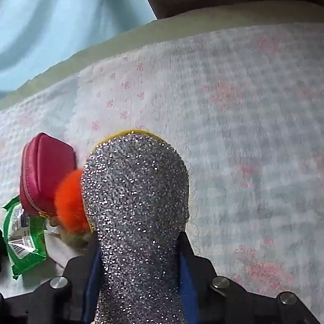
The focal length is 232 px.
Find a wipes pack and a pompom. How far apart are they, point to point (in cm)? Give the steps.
Wipes pack: pixel (24, 236), depth: about 25.9 cm
Pompom: pixel (69, 200), depth: about 20.3 cm
Offset across the image: about 9.5 cm
Depth offset = 25.9 - 20.3 = 5.6 cm
Distance = sqrt(offset across the image^2 + depth offset^2) = sqrt(9.5^2 + 5.6^2) = 11.0 cm
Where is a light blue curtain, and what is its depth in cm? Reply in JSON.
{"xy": [5, 10], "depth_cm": 50.2}
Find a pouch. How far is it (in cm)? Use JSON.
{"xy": [45, 172], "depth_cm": 24.2}
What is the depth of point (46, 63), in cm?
72.4
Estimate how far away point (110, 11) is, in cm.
56.6
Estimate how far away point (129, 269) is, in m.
0.097
